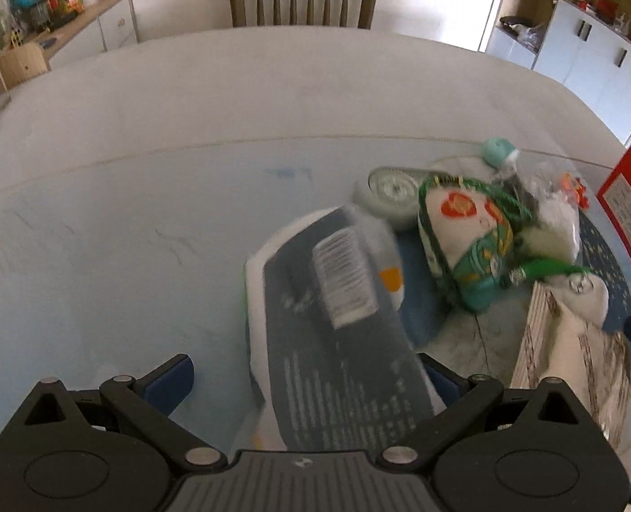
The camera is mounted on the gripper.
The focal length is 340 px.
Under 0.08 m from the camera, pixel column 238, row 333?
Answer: No.
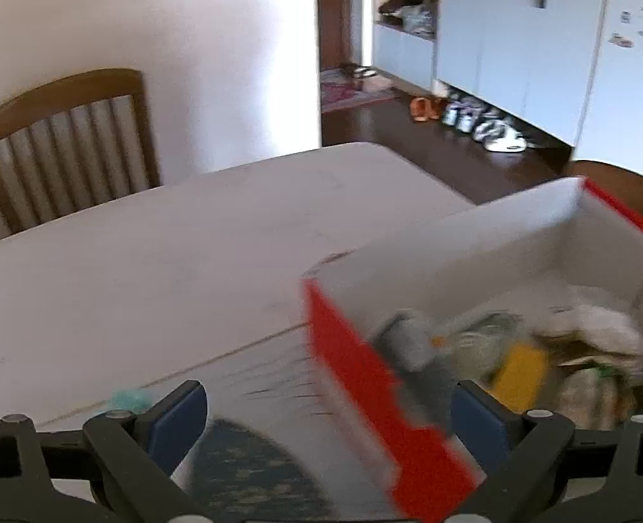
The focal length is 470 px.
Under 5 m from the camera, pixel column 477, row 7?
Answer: Yes.
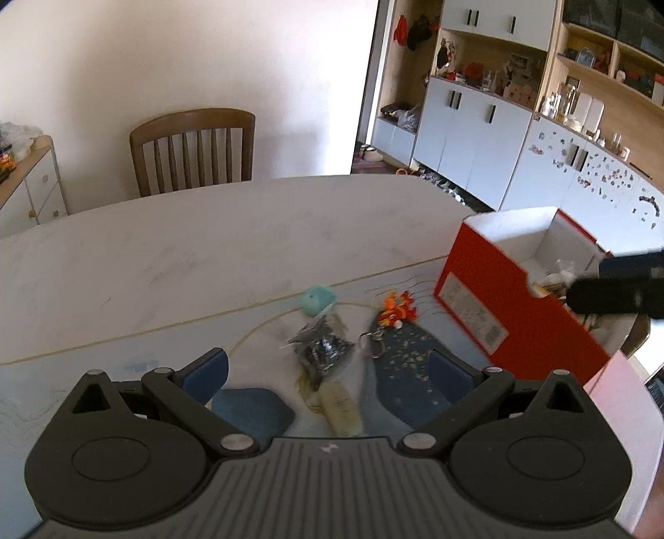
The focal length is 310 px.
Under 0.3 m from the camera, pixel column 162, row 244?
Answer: No.
